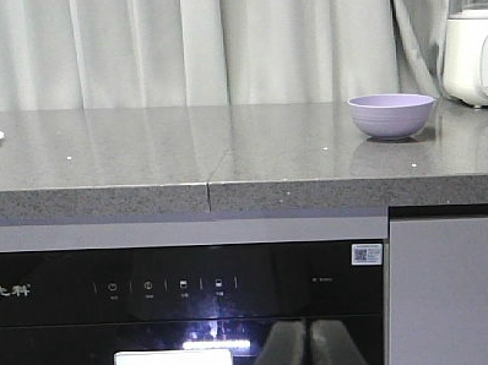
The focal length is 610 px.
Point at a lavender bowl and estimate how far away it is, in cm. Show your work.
Location: (390, 116)
Edges: (351, 118), (429, 114)
Span in the image = √((429 − 351)² + (118 − 114)²) = 78 px
True span ≈ 11.7 cm
Depth = focal length × true span / span in the image = 610 × 11.7 / 78 = 91.5 cm
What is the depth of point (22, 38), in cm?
134.3
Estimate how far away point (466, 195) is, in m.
0.77
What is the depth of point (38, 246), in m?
0.81
